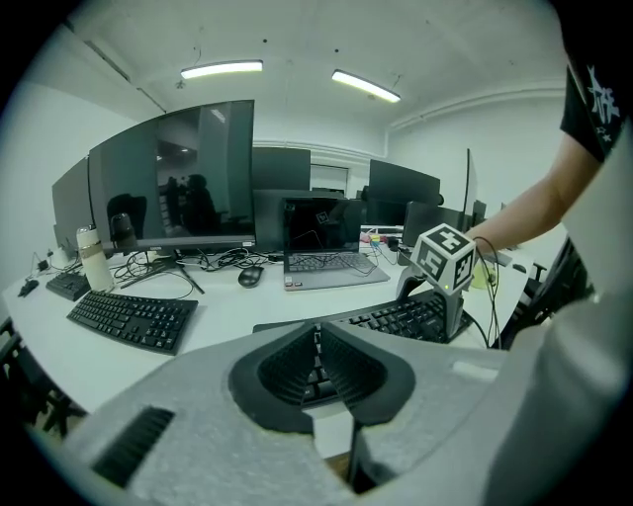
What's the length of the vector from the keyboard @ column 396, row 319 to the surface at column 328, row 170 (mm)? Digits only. 3910
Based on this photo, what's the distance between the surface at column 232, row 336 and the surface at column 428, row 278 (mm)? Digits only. 376
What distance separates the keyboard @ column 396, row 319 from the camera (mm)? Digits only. 252
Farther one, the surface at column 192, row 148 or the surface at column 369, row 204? surface at column 369, row 204
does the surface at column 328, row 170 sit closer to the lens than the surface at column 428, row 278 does no
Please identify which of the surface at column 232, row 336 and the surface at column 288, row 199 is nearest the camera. surface at column 232, row 336
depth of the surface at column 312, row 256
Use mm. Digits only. 556
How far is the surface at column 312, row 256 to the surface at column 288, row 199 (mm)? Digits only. 229
